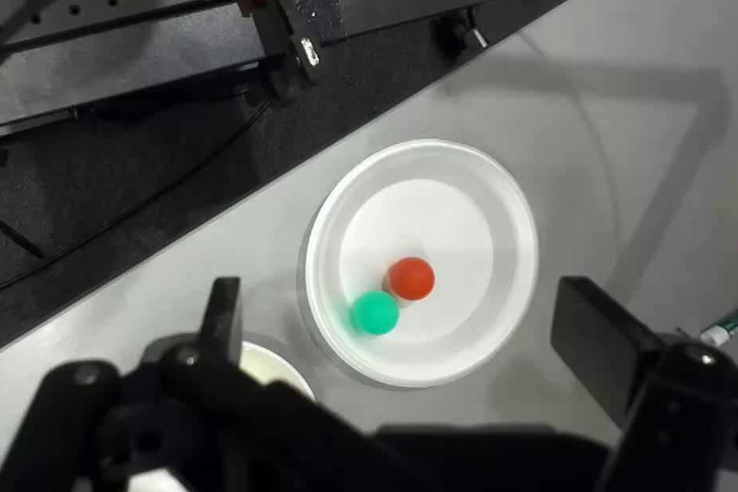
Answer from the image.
If the robot must push one through a tight opening, which is the safer choice, the red ball at pixel 409,274 or the white bowl at pixel 426,202?
Answer:
the red ball
Should a claim that the white bowl at pixel 426,202 takes up more space than the green ball at pixel 373,310 be corrected?
Answer:
no
